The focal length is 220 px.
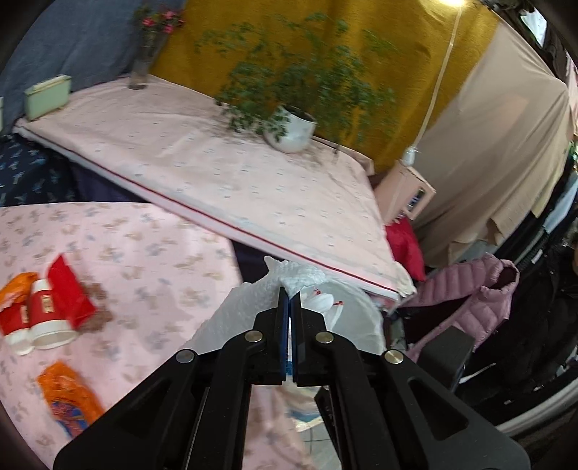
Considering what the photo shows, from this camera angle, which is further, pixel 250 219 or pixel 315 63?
pixel 315 63

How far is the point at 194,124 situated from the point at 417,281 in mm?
1077

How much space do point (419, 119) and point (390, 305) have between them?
2.413ft

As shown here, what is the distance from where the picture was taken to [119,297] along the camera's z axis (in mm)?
244

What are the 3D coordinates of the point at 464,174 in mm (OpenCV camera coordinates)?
(826, -288, 786)

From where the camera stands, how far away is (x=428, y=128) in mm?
691

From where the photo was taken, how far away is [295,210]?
1.687 ft

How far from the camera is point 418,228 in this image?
1152mm

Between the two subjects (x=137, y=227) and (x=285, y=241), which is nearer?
(x=137, y=227)

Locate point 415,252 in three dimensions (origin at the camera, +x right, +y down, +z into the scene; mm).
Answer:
(538, 77, 839)

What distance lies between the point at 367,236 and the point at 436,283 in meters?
0.500

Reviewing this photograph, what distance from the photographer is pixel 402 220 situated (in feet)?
3.078

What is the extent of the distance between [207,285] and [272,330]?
0.274 meters

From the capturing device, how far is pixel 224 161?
1.724ft

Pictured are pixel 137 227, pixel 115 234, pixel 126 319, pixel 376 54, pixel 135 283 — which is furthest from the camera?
pixel 376 54

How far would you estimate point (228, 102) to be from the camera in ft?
1.906

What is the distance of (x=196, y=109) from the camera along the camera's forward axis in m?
0.687

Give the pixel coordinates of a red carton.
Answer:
(70, 291)
